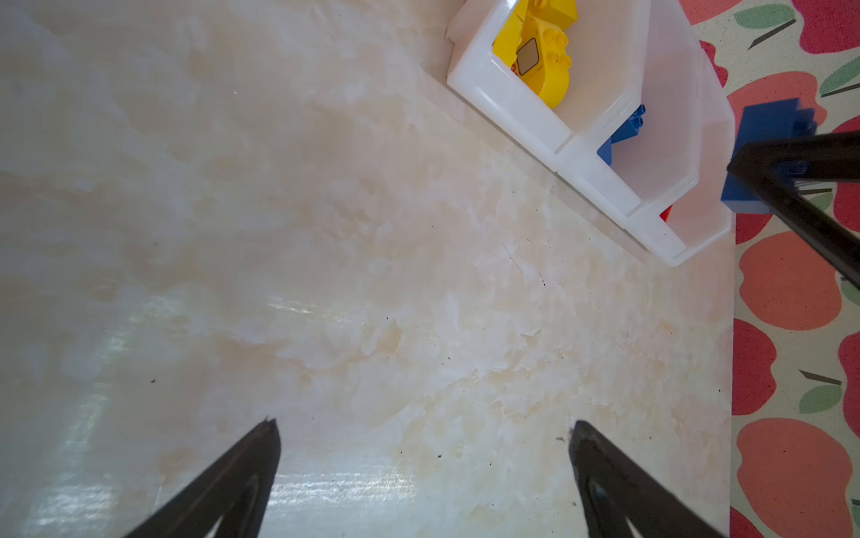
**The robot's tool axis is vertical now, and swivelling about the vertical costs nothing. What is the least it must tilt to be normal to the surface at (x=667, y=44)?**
88 degrees

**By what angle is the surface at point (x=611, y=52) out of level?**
88 degrees

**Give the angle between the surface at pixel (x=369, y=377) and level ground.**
0 degrees

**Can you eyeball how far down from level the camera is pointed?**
56 degrees

